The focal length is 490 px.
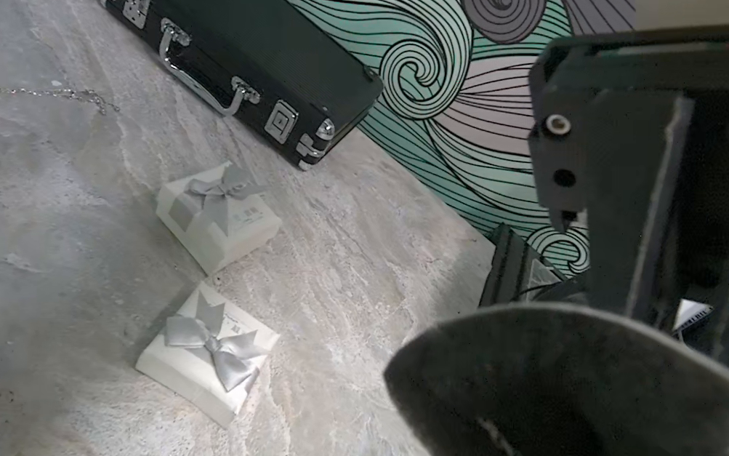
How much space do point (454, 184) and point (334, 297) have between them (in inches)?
14.03

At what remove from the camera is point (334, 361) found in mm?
406

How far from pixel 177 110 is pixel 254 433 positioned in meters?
0.319

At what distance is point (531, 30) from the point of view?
24.85 inches

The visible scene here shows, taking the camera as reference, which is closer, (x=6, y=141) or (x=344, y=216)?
(x=6, y=141)

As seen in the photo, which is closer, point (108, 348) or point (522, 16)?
point (108, 348)

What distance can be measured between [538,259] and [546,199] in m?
0.614

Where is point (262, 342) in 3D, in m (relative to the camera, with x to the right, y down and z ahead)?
(-0.076, 0.079, 0.356)

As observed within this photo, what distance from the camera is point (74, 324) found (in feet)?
1.020

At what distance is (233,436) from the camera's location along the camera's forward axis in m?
0.322

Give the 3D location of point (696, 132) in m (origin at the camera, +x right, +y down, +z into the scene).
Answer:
(0.074, -0.020, 0.112)

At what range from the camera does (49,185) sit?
14.34 inches

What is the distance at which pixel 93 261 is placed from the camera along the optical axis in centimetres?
34.5

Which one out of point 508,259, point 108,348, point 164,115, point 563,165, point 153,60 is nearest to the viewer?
point 563,165

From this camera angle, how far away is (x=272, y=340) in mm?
361

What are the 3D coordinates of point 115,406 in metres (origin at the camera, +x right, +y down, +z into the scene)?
(-0.154, 0.103, 0.294)

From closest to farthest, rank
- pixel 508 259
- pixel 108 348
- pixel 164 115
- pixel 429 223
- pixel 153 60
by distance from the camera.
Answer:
pixel 108 348
pixel 164 115
pixel 153 60
pixel 429 223
pixel 508 259

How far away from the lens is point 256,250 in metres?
0.437

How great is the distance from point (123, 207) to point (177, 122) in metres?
0.130

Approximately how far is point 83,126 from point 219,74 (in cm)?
15.2

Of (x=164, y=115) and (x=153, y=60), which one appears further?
(x=153, y=60)

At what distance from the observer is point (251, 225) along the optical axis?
15.66 inches

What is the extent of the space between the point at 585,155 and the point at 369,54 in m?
0.632
